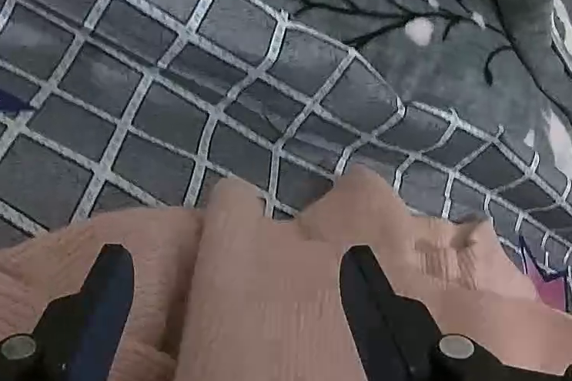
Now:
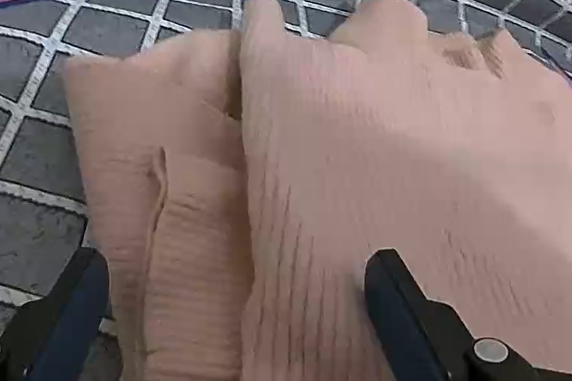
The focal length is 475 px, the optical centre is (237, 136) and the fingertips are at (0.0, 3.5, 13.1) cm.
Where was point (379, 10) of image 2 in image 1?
[361, 198]
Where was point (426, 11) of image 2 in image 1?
[410, 186]
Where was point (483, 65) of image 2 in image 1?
[454, 271]
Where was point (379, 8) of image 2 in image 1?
[362, 196]
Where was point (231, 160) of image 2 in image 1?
out of view
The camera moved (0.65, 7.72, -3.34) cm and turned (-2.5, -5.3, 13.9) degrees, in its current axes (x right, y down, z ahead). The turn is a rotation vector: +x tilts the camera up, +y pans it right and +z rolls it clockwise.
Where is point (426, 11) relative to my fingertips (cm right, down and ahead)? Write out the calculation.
Match in image 1: (410, 186)
Lens distortion: too large to triangulate
Estimated depth ≈ 31.6 cm
Right of the camera ≈ 13.6 cm
Down from the camera ≈ -9.0 cm
From the fingertips = (right, down, depth) - fingertips = (13.6, -9.0, 31.6) - (0.0, 3.5, 13.1) = (13.6, -12.5, 18.5) cm
Between the fingers? no
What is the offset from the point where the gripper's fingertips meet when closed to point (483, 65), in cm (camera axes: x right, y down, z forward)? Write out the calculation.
Match in image 1: (454, 271)
Lens distortion: too large to triangulate
Estimated depth ≈ 26.8 cm
Right of the camera ≈ 15.5 cm
Down from the camera ≈ -4.4 cm
From the fingertips = (right, down, depth) - fingertips = (15.5, -4.4, 26.8) - (0.0, 3.5, 13.1) = (15.5, -7.9, 13.7) cm
Between the fingers? no
